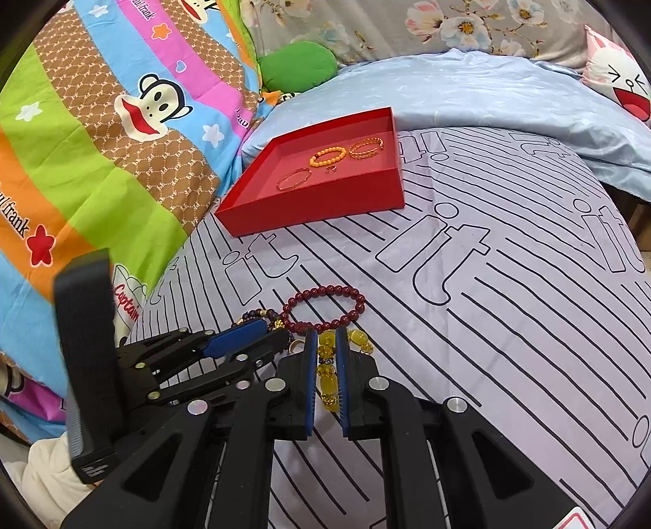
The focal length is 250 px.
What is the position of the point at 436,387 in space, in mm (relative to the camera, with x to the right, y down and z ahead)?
(72, 74, 141)

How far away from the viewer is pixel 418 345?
165 millimetres

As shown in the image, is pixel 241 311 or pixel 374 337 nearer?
pixel 374 337

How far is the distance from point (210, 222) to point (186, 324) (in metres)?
0.211

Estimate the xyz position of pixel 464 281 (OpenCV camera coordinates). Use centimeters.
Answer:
(10.8, 0.6, 17.8)

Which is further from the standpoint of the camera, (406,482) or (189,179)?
(189,179)

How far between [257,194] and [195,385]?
348mm

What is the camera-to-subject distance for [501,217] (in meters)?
0.199

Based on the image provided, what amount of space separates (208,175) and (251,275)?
0.324m

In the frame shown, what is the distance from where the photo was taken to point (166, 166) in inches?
15.56

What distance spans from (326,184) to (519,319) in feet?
0.700

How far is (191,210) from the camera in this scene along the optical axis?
426 millimetres

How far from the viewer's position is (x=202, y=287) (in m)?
0.300

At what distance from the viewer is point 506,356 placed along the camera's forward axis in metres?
0.131

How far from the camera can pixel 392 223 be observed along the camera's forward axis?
24.6cm

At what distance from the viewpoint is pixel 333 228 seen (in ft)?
0.897

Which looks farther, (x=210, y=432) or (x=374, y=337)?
(x=374, y=337)

